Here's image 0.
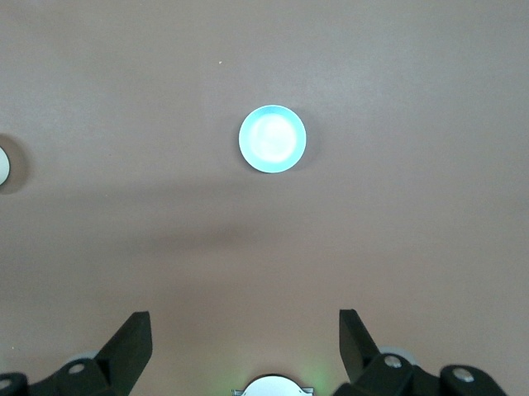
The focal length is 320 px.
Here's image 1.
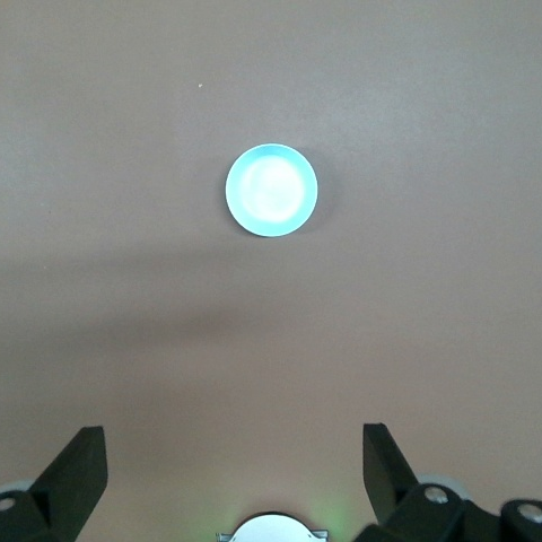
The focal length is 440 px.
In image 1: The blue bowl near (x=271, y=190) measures 12.6 centimetres across.
